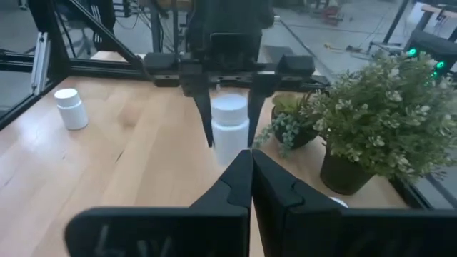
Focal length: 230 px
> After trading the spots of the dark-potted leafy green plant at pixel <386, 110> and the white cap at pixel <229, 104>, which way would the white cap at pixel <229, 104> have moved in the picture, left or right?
right
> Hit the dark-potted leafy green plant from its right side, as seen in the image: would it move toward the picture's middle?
yes
